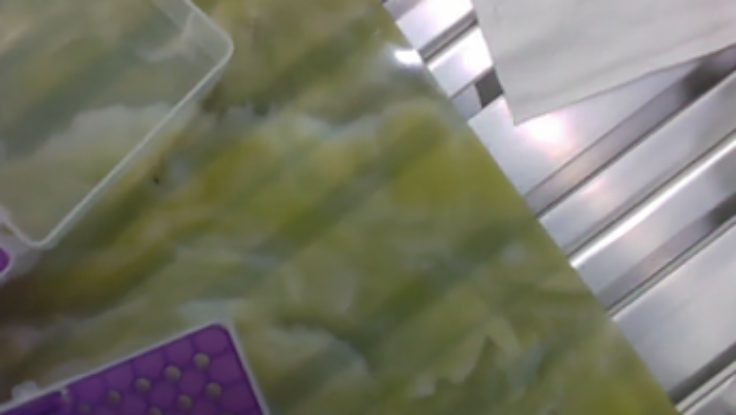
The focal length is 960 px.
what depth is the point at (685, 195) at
approximately 33.2 centimetres
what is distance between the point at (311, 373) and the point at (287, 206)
approximately 5.5 centimetres
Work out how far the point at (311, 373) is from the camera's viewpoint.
approximately 31.2 centimetres
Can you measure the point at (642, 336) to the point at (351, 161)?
approximately 11.2 centimetres
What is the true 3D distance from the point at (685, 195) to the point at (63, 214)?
approximately 20.3 centimetres
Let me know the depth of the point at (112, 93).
approximately 30.5 centimetres
